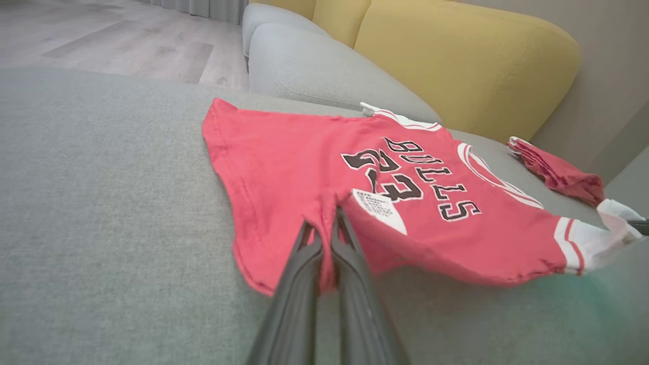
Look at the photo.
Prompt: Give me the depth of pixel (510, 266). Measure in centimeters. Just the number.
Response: 21.3

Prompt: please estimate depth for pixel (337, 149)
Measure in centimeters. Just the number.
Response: 29.9

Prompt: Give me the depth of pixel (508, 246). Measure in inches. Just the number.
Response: 9.6

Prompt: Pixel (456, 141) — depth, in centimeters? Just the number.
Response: 43.9

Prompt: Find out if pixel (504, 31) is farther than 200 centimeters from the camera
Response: No.

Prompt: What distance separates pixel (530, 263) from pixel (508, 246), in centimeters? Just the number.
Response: 2.9

